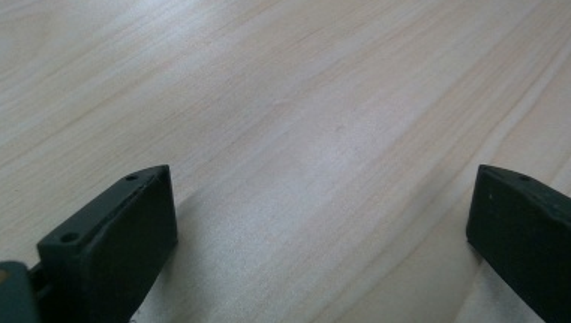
what is distance between the surface at (481, 156) and the surface at (486, 310)
Measure in inches. No need to be exact.
=> Around 2 inches
what is distance between the surface at (480, 190) and the surface at (459, 77)
Measure in inches. No need to be exact.
=> Around 3 inches
what is distance between the surface at (447, 213) and the surface at (424, 97)
Measure in inches. No need to be exact.
=> Around 2 inches
Depth to the surface at (424, 97), please. Measure in inches. No need to be exact.
=> Around 5 inches
depth of the surface at (447, 213)
Measure in inches. No need to be exact.
=> Around 4 inches
